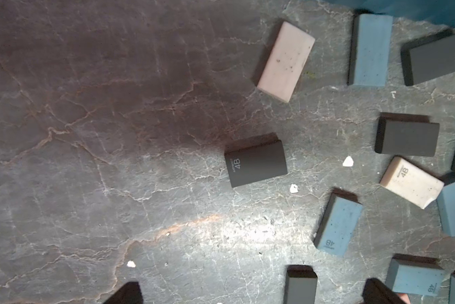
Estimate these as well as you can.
Q1. If the dark eraser at column 258, row 163 were mistakenly moved to exactly where the blue eraser at column 372, row 26 is, would it shift to the left or right?
A1. right

Q2. When the dark eraser at column 258, row 163 is pulled away from the blue eraser at column 372, row 26, which side of the dark eraser at column 258, row 163 goes first, left or right?
A2. left

